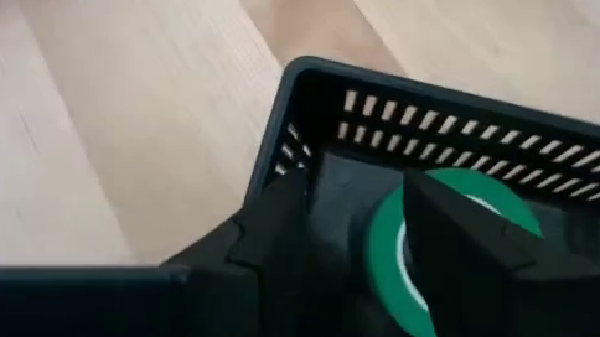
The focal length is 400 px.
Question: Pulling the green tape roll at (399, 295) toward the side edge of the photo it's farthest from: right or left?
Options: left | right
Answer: left

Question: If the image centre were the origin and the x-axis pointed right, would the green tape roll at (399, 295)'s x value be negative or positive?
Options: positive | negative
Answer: positive

